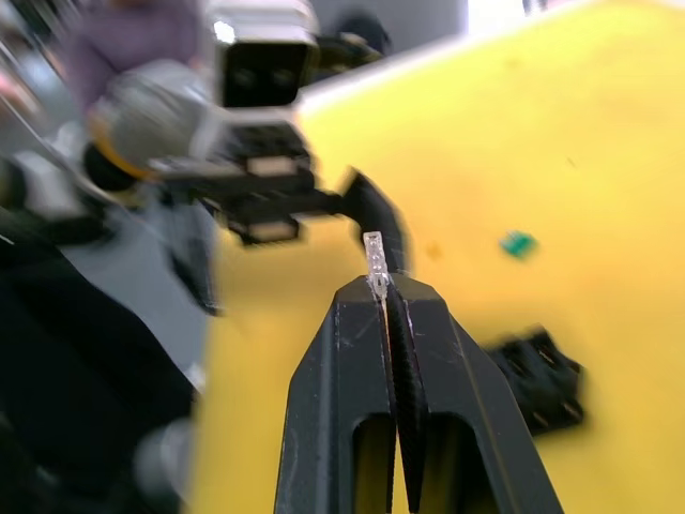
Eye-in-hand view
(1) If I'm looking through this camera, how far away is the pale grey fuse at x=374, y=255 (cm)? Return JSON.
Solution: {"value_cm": 10.3}
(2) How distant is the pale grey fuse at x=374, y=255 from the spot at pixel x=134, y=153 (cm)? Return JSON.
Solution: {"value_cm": 26.7}
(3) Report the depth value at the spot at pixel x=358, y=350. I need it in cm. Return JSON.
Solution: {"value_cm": 6.5}
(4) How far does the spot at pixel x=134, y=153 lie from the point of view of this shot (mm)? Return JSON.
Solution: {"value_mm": 304}
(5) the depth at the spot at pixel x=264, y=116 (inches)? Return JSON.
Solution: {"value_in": 8.5}
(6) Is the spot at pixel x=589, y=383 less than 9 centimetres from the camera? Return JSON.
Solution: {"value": false}
